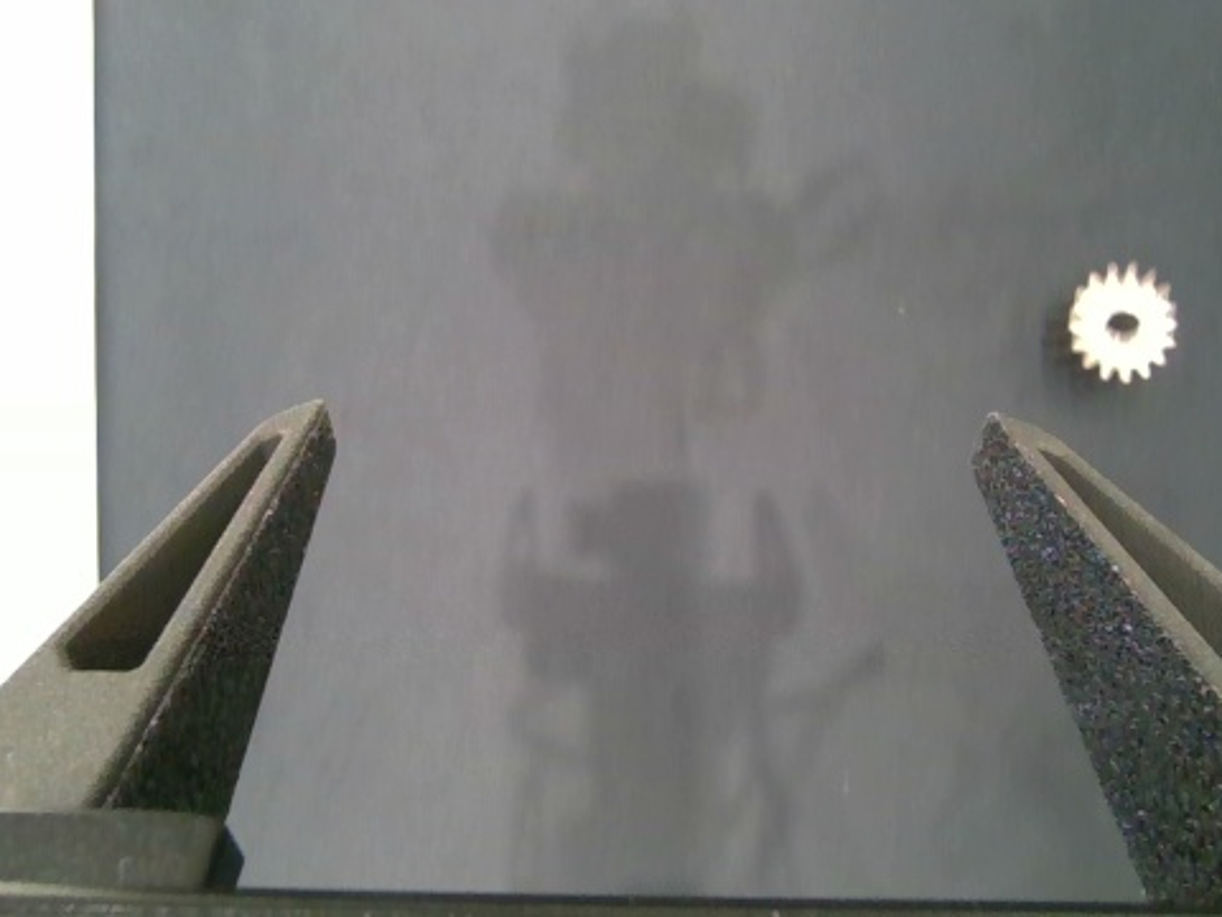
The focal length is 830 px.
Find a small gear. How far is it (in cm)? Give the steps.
Pixel: (1121, 327)
Opposite edges: (1122, 273), (1122, 380)
Span in the image = 380 − 273 = 107 px
Actual span ≈ 4.5 cm
Depth = focal length × actual span / span in the image = 830 × 4.5 / 107 = 34.9 cm
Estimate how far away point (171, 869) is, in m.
0.06
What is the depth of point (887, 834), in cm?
37.0
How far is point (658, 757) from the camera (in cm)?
38.0
